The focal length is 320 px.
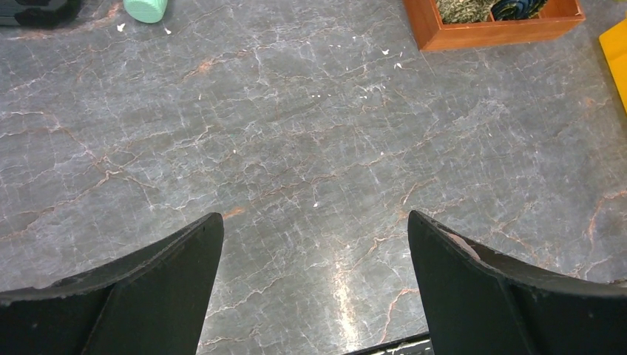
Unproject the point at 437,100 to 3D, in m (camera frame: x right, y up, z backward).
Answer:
(0.160, 0.104, -0.428)

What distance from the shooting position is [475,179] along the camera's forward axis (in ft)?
1.37

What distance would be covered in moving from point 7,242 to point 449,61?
53.9 centimetres

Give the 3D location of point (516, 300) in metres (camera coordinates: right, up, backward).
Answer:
(0.042, -0.026, -0.068)

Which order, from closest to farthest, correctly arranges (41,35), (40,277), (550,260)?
(40,277) → (41,35) → (550,260)

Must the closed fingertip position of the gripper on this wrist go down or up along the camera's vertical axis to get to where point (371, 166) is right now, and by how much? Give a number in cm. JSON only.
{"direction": "up", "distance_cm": 3.3}

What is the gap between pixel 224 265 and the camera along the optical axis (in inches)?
12.71

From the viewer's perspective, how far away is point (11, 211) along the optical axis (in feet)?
0.95

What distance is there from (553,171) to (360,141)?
0.970 ft

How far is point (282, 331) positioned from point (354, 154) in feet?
0.69

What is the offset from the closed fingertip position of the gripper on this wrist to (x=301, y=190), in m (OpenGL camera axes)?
(-0.017, 0.005, -0.209)

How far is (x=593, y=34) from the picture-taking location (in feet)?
1.76

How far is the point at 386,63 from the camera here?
420mm

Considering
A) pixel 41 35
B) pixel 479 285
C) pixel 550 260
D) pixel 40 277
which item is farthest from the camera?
pixel 550 260

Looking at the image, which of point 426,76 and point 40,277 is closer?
point 40,277

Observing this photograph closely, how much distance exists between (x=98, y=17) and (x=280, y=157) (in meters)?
0.25

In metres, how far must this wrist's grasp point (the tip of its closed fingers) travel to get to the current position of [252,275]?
0.21

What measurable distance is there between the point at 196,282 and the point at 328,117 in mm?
297

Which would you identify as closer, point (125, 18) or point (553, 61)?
point (125, 18)

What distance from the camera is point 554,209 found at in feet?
1.44

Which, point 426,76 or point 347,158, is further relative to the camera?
point 426,76

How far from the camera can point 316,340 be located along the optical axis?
32.9 centimetres

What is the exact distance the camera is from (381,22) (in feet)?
1.42

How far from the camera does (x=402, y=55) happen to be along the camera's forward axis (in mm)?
429

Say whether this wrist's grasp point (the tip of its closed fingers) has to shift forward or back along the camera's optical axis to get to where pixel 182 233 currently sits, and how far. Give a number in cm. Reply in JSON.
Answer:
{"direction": "back", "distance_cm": 3.7}

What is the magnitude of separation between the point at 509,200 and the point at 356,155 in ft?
0.73

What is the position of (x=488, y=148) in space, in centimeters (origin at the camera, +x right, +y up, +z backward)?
(23.2, 4.1, -43.3)
